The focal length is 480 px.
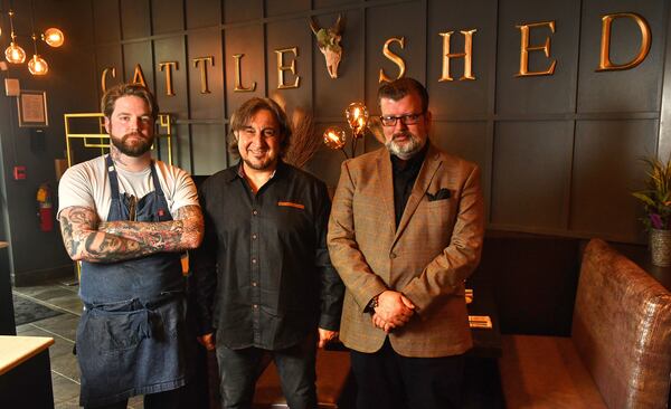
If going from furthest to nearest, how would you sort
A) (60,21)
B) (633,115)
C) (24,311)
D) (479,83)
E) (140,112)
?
(60,21)
(24,311)
(479,83)
(633,115)
(140,112)

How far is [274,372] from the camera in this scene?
2.32 meters

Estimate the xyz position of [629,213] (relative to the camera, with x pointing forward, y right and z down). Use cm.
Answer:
(311, 190, 6)

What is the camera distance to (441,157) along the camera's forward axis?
5.81 feet

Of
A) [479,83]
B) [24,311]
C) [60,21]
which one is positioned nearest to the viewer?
[479,83]

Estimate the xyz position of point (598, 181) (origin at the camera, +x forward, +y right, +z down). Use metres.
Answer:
(3.19, 1.74, -0.15)

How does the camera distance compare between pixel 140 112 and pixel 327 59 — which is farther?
pixel 327 59

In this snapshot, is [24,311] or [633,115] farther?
[24,311]

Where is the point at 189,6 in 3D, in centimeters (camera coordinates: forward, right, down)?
(507, -154, -209)

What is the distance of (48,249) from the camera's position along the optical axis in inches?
221

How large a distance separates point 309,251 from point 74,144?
16.7ft

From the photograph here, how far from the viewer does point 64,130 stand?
5.69 m

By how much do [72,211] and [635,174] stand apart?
314 centimetres

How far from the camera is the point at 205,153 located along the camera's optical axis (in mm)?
5188

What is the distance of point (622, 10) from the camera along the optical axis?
299 centimetres

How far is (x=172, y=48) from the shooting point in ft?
17.1

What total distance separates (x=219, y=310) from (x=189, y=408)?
0.66 m

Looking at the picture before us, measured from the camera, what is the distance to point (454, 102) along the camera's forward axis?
3.71 meters

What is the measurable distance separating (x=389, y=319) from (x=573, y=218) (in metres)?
2.22

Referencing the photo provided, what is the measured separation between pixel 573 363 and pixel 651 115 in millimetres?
1621

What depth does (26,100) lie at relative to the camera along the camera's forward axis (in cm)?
527

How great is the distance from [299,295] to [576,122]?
7.99ft
